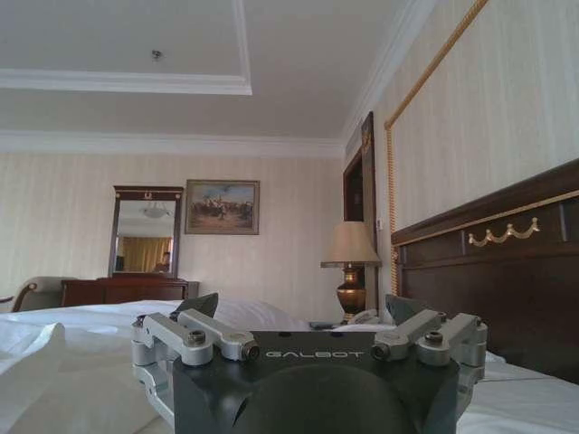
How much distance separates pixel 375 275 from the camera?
2553 millimetres

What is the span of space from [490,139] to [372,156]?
1.49 meters

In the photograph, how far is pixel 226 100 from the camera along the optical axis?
3063 mm

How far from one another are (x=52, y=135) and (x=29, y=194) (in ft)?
2.19

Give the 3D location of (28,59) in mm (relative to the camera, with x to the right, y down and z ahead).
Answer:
(-1954, -1222, 2669)

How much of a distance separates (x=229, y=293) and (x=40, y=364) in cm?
308.3

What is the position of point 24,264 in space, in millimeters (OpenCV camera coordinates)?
(-2612, 449, 3517)

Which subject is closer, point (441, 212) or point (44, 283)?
point (441, 212)

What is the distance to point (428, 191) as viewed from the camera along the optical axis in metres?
1.72

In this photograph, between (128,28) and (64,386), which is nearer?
(64,386)

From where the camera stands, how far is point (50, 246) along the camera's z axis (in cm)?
356.1

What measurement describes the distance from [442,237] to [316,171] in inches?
95.55

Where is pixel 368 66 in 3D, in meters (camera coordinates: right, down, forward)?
(0.606, -1.121, 2.576)

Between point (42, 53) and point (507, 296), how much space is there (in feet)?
10.71

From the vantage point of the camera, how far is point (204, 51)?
258.1cm

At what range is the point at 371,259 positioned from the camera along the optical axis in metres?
2.34

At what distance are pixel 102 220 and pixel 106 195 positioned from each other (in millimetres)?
259

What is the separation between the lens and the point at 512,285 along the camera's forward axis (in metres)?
1.05

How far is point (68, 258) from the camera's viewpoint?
355.0 centimetres

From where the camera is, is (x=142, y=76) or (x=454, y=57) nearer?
(x=454, y=57)

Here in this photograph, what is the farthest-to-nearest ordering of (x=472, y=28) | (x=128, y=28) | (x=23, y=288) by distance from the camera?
(x=23, y=288)
(x=128, y=28)
(x=472, y=28)

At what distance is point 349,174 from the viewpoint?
3.56m

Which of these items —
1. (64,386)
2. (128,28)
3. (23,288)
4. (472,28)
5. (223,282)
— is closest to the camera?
(64,386)
